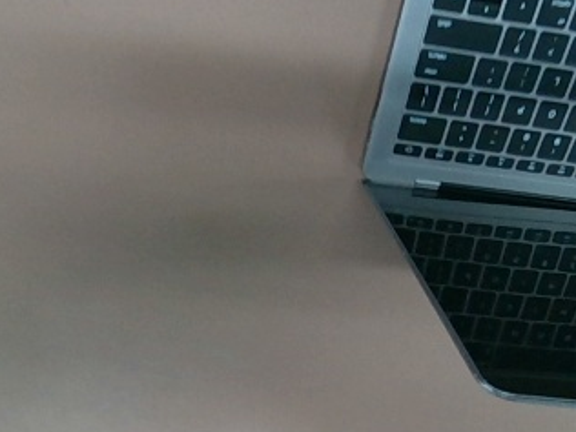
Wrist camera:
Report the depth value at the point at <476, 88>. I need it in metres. The depth is 0.417 metres.
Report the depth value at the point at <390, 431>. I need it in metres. The depth is 0.544 metres.
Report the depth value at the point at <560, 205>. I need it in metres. The depth is 0.460 metres.
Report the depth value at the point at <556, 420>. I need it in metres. The depth is 0.557 metres.
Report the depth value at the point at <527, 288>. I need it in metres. The depth is 0.349 metres.
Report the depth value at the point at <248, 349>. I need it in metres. The depth is 0.493 metres.
